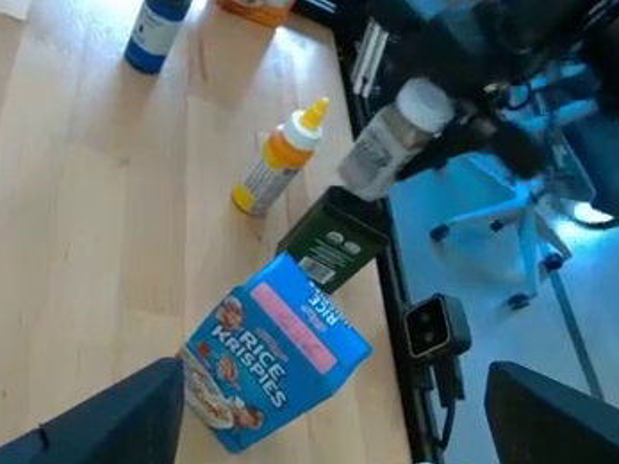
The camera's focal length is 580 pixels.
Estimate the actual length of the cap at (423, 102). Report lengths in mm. About 43 mm
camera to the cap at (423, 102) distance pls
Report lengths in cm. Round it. About 43 cm
